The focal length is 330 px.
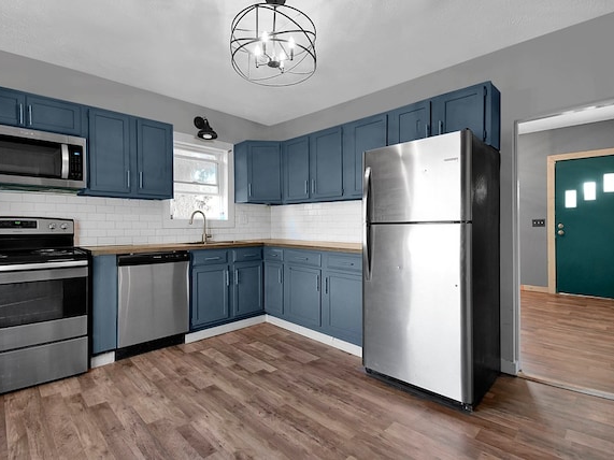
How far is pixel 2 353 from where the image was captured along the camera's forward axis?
2.25 metres

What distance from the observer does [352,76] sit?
3.32 metres

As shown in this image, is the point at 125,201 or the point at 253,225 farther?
the point at 253,225

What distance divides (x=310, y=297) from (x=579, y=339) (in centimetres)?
272

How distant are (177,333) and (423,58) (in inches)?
135

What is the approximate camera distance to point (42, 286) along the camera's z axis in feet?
7.98

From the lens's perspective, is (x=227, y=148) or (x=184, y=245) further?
(x=227, y=148)

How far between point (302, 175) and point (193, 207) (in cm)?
142

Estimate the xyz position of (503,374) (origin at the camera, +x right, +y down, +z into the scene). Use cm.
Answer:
(159, 117, 274)

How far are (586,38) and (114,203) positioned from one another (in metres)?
4.23

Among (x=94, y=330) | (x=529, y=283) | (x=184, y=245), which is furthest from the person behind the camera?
(x=529, y=283)

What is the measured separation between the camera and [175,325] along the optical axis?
321 centimetres

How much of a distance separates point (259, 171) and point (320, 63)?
5.28 ft

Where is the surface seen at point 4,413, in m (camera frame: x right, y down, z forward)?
(-1.93, 1.17, 2.04)

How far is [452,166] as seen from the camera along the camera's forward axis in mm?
2159

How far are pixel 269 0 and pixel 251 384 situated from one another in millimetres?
2572

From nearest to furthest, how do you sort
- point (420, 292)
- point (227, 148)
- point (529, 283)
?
1. point (420, 292)
2. point (227, 148)
3. point (529, 283)

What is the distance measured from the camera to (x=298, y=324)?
3.66 meters

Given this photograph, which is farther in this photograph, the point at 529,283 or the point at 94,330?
the point at 529,283

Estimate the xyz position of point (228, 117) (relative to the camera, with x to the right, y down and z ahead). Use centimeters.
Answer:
(-104, -148, 433)

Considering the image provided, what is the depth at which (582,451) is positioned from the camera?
179cm

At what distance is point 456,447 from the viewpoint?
1.81 meters

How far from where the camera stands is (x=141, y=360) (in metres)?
2.90
